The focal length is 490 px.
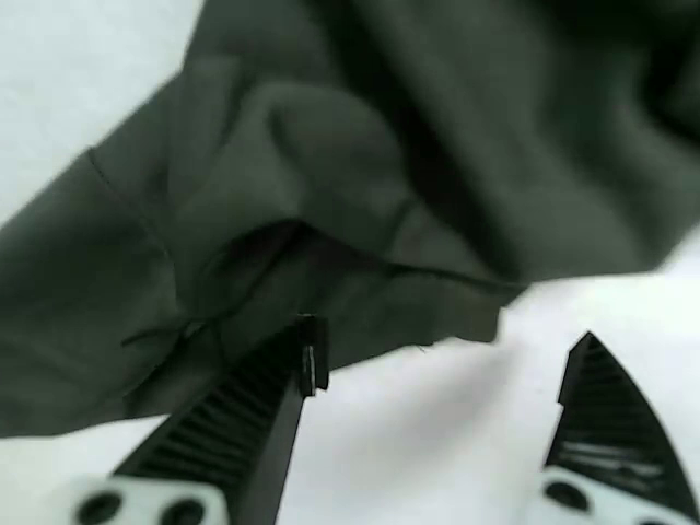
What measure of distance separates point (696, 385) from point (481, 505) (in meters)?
0.082

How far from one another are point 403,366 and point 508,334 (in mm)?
35

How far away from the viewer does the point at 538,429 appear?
166mm

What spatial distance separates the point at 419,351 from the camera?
0.516 feet

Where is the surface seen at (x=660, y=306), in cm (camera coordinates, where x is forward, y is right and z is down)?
(14.9, 9.3, 1.3)

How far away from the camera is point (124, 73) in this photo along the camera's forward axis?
130 mm

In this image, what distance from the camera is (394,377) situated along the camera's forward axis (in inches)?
6.32

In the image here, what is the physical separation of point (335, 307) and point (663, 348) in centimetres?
10.2

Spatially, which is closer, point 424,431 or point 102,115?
point 102,115

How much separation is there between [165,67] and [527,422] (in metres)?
0.153

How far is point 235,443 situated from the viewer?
89 millimetres

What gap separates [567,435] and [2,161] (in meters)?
0.156

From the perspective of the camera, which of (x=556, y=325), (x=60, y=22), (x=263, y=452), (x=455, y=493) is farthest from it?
(x=455, y=493)

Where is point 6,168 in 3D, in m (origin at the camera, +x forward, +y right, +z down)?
(0.139, -0.096, -0.027)

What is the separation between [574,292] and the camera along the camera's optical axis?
0.487ft

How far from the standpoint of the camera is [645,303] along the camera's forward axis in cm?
14.9

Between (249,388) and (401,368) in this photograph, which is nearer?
(249,388)

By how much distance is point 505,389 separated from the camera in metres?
0.161

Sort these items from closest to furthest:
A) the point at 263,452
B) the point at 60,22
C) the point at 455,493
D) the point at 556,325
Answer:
the point at 263,452 < the point at 60,22 < the point at 556,325 < the point at 455,493

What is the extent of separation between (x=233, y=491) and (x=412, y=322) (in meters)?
0.080

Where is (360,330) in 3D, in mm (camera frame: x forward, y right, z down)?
(149, 3, 20)

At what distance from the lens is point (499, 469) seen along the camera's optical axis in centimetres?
17.2
